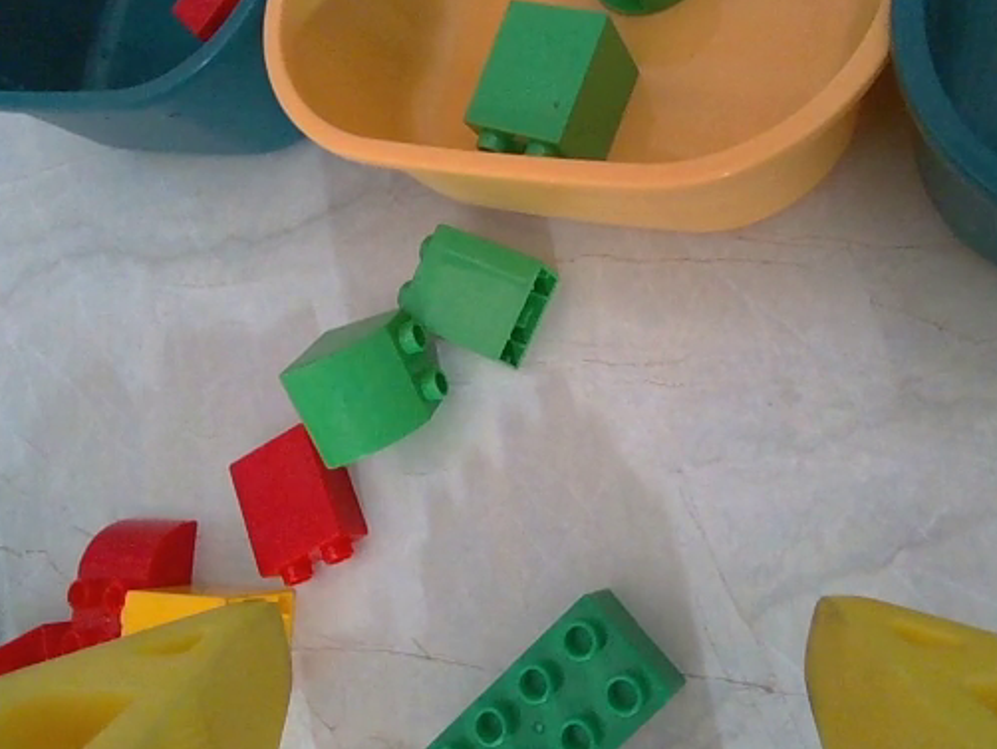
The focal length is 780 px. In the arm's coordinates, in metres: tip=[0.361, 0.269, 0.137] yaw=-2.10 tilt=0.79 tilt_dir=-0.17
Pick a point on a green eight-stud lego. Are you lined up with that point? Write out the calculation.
Green eight-stud lego: at (553, 722)
Spot straight below the gripper: (703, 594)
Gap right in the image ≈ -0.036 m
Gap up in the image ≈ -0.029 m
Image right, in the arm's axes = (cos(yaw), sin(yaw)) = (cos(-2.10), sin(-2.10)) = (-0.505, -0.863)
Image up, in the arm's axes = (-sin(yaw), cos(yaw)) = (0.863, -0.505)
Move = gap right * image right + gap up * image up = -0.036 * (-0.505, -0.863) + (-0.029) * (0.863, -0.505) = (-0.007, 0.046) m
Goal = tip + move = (0.361, 0.269) + (-0.007, 0.046) = (0.354, 0.315) m
Distance to move = sqrt((-0.007)^2 + 0.046^2) = 0.047 m
Lined up (within 0.02 m)? 0.047 >= 0.02, so no
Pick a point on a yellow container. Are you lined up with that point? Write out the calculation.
Yellow container: at (781, 165)
Spot straight below the gripper: (703, 594)
Gap right in the image ≈ 0.032 m
Gap up in the image ≈ 0.090 m
Image right, in the arm's axes = (cos(yaw), sin(yaw)) = (cos(-2.10), sin(-2.10)) = (-0.505, -0.863)
Image up, in the arm's axes = (-sin(yaw), cos(yaw)) = (0.863, -0.505)
Move = gap right * image right + gap up * image up = 0.032 * (-0.505, -0.863) + 0.090 * (0.863, -0.505) = (0.062, -0.073) m
Goal = tip + move = (0.361, 0.269) + (0.062, -0.073) = (0.423, 0.196) m
Distance to move = sqrt(0.062^2 + (-0.073)^2) = 0.096 m
Lined up (within 0.02 m)? 0.096 >= 0.02, so no
